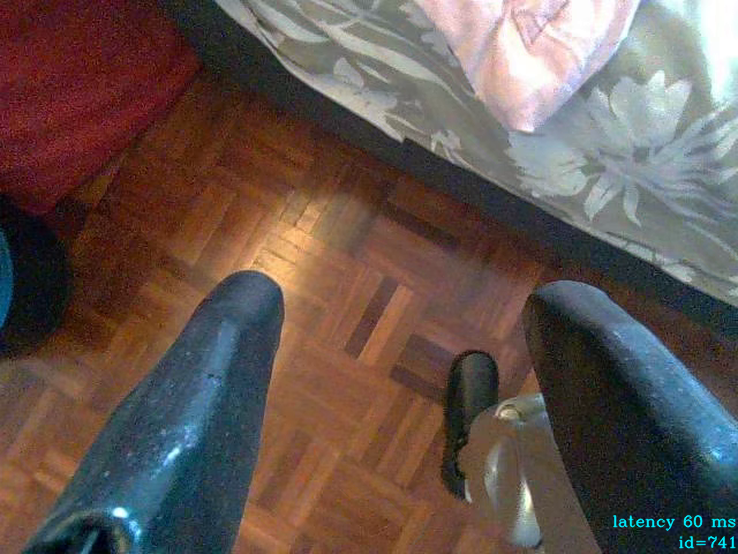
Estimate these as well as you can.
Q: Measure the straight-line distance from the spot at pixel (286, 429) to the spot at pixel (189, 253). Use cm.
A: 28.6 cm
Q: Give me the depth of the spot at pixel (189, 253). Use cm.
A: 66.7 cm
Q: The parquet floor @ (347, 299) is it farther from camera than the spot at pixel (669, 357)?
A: yes
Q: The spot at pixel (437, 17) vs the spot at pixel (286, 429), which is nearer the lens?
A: the spot at pixel (437, 17)
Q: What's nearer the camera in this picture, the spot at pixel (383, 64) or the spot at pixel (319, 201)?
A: the spot at pixel (383, 64)
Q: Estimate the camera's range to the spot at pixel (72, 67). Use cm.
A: 52.8 cm
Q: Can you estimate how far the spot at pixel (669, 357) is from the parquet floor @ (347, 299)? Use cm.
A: 60.3 cm
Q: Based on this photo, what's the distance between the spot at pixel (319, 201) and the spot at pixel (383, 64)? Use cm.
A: 28.2 cm
